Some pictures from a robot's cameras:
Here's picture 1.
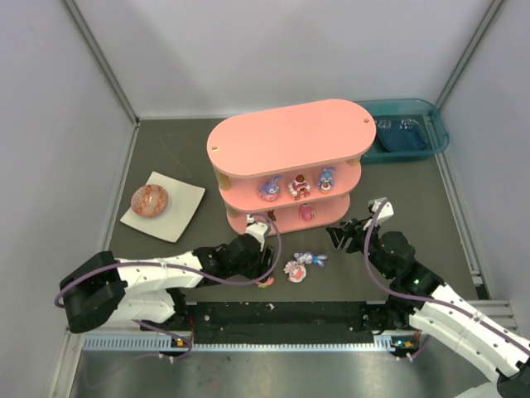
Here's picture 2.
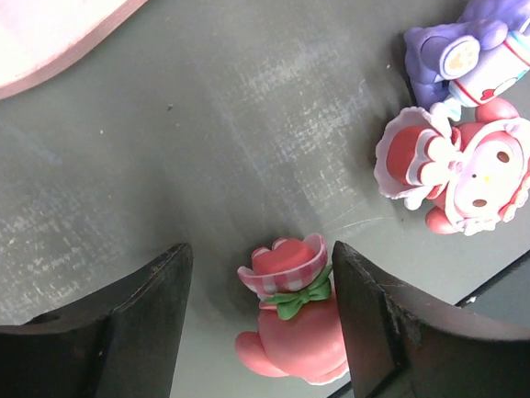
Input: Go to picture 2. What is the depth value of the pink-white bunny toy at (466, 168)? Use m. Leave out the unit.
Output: 0.143
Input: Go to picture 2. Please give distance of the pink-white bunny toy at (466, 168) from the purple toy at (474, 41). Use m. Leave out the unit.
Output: 0.046
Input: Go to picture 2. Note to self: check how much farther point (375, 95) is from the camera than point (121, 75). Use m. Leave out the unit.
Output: 0.029
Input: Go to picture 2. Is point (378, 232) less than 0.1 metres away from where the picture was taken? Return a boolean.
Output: False
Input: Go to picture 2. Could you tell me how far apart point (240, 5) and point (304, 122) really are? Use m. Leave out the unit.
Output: 0.052
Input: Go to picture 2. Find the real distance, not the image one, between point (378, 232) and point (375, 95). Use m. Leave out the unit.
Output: 0.064
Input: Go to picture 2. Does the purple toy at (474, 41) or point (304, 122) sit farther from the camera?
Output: point (304, 122)
